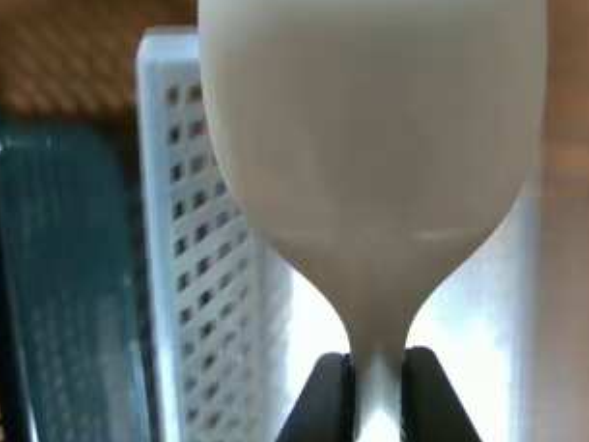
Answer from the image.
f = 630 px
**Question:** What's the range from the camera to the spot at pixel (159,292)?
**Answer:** Roughly 22.8 centimeters.

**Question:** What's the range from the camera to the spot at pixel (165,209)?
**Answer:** Roughly 22.2 centimeters.

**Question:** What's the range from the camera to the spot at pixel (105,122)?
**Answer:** Roughly 31.2 centimeters.

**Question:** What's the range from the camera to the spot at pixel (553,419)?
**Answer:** Roughly 29.4 centimeters.

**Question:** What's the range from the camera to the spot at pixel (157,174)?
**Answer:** Roughly 21.7 centimeters.

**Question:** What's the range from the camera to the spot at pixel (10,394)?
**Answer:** Roughly 34.8 centimeters.

